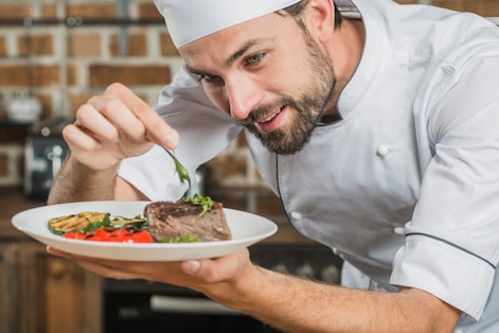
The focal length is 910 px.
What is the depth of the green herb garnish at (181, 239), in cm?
102.1
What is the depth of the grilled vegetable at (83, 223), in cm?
111.1
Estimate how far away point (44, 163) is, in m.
2.402
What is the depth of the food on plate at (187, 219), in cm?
106.0
